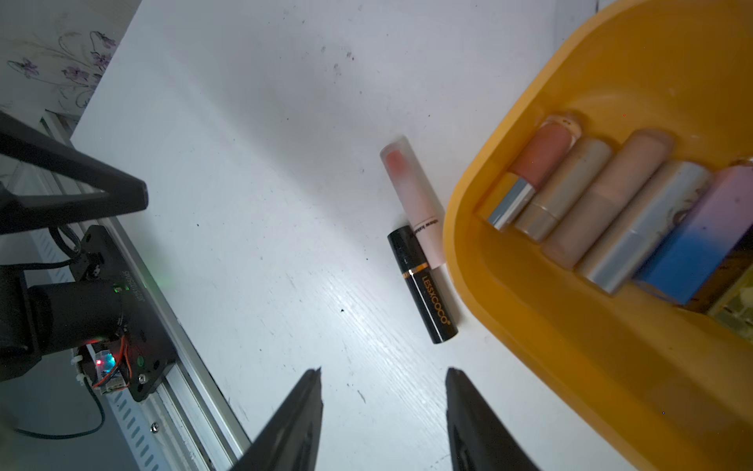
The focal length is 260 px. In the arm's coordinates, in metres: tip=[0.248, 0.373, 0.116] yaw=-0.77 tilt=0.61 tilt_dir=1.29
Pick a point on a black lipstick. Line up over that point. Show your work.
Black lipstick: at (421, 283)
Going straight down, the gripper lands at: (422, 321)
Error right in the picture ≈ 0.000 m
Error up in the picture ≈ 0.025 m
Picture right, in the arm's axes = (cos(yaw), sin(yaw)) = (cos(-0.77), sin(-0.77)) = (0.718, -0.696)
Picture up, in the arm's axes = (-sin(yaw), cos(yaw)) = (0.696, 0.718)
Move = error right · picture right + error up · picture up = 0.000 · (0.718, -0.696) + 0.025 · (0.696, 0.718) = (0.017, 0.018) m
Goal = tip + move = (0.248, 0.373) + (0.017, 0.018) = (0.265, 0.391) m
Length of the move = √(0.017² + 0.018²) = 0.025 m
Already lined up (within 0.02 m)? 0.025 ≥ 0.02, so no
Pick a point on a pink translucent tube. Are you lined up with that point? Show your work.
Pink translucent tube: at (414, 200)
Going straight down, the gripper lands at: (422, 321)
Error right in the picture ≈ -0.005 m
Error up in the picture ≈ 0.080 m
Picture right, in the arm's axes = (cos(yaw), sin(yaw)) = (cos(-0.77), sin(-0.77)) = (0.718, -0.696)
Picture up, in the arm's axes = (-sin(yaw), cos(yaw)) = (0.696, 0.718)
Move = error right · picture right + error up · picture up = -0.005 · (0.718, -0.696) + 0.080 · (0.696, 0.718) = (0.052, 0.061) m
Goal = tip + move = (0.248, 0.373) + (0.052, 0.061) = (0.300, 0.434) m
Length of the move = √(0.052² + 0.061²) = 0.080 m
Lined up (within 0.02 m)? 0.080 ≥ 0.02, so no
